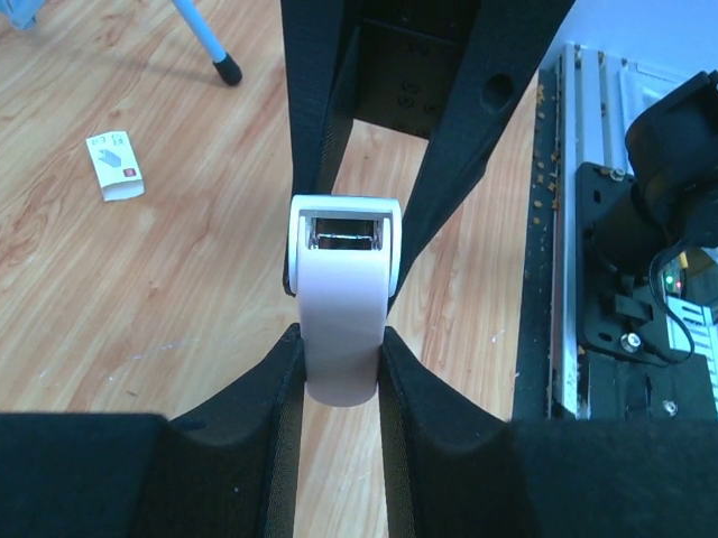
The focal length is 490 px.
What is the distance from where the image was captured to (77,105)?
40.9 cm

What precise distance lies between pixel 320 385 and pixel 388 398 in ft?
0.116

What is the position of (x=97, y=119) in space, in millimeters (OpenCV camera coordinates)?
(-223, -127, 404)

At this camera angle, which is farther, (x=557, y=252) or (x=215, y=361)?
(x=557, y=252)

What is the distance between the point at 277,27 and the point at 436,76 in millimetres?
416

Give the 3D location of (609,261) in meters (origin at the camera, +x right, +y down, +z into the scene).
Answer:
(0.202, -0.006, 0.394)

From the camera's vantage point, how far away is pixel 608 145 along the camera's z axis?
1.656 ft

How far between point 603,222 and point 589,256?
2.9 centimetres

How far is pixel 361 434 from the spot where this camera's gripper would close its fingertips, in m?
0.179

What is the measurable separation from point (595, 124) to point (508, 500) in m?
0.563

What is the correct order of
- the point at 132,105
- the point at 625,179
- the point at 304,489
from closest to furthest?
the point at 304,489, the point at 132,105, the point at 625,179

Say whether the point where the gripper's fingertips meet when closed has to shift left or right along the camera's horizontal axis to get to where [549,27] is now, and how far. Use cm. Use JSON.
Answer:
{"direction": "right", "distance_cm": 5.1}

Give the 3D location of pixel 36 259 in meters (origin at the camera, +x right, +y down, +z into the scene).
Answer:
(-0.225, -0.007, 0.328)

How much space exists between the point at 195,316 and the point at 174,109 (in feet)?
0.679

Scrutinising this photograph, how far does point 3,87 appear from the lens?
0.404m

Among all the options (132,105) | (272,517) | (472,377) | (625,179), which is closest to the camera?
(272,517)

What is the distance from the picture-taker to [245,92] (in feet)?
1.485

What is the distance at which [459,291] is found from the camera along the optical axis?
0.376m

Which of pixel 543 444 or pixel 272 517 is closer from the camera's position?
pixel 543 444

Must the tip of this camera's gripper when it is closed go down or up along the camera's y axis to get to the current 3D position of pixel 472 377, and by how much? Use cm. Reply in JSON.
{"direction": "down", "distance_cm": 5.6}

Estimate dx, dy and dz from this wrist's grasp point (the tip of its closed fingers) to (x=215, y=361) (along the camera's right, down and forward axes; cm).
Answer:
(-8.9, 4.1, 16.5)

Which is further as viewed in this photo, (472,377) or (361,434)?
(472,377)

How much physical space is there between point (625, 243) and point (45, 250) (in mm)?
428

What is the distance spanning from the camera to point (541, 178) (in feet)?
1.561

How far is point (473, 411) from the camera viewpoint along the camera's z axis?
82mm

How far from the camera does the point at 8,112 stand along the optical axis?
1.284ft

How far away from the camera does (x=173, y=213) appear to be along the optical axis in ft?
1.207
